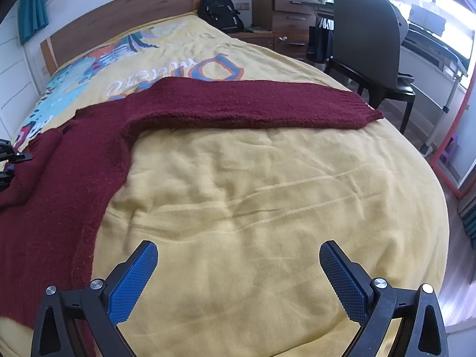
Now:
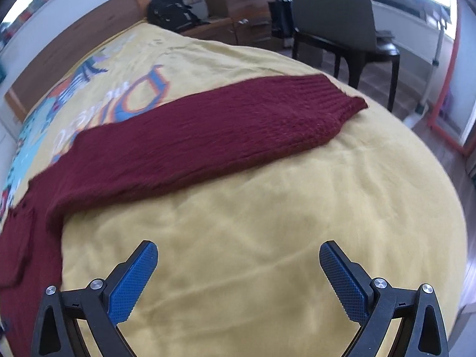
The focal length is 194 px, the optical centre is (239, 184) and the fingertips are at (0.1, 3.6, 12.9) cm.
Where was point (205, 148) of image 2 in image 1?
[289, 110]
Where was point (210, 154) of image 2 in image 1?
[294, 114]
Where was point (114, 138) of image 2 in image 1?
[204, 89]
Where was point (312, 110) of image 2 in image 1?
[350, 110]
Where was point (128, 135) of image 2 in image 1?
[218, 90]
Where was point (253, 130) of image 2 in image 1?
[318, 110]
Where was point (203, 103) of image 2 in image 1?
[280, 88]
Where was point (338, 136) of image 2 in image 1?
[364, 128]
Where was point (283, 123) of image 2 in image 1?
[334, 111]
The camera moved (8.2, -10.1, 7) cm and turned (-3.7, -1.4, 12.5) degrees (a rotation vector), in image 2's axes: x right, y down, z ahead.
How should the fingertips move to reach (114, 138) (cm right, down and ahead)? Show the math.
Same point in image 1: (204, 89)
Lens distortion: too large to triangulate
Depth ≈ 21.4 cm
Right of the camera ≈ -16.7 cm
Down from the camera ≈ -6.1 cm
From the fingertips = (right, down, depth) − fingertips = (-16.7, -6.1, 21.4) − (0.1, 3.6, 12.9) = (-16.8, -9.7, 8.5) cm
Between the fingers? no
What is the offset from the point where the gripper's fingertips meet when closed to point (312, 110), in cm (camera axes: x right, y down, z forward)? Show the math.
Same point in image 1: (350, 110)
Lens distortion: too large to triangulate
Depth ≈ 18.7 cm
Right of the camera ≈ 7.8 cm
Down from the camera ≈ -8.0 cm
From the fingertips = (right, down, depth) − fingertips = (7.8, -8.0, 18.7) − (0.1, 3.6, 12.9) = (7.7, -11.6, 5.8) cm
Between the fingers? no
